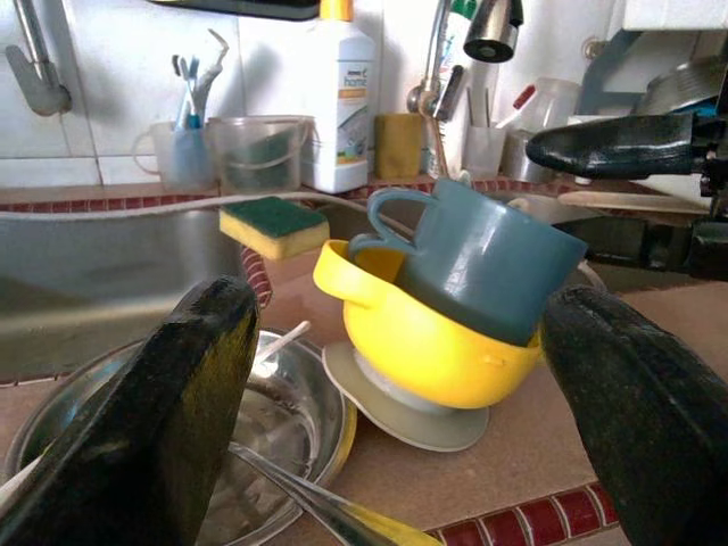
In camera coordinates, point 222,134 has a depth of 0.506 m.
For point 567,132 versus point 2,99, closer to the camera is point 567,132.
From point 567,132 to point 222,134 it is 0.397 m.
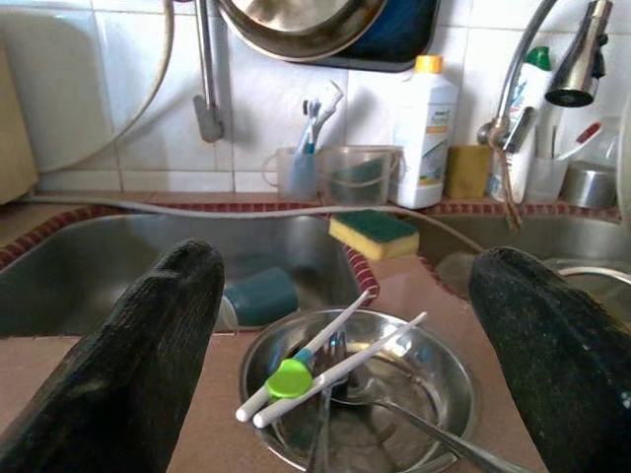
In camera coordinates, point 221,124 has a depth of 0.616 m.
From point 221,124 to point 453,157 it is 0.379 m.
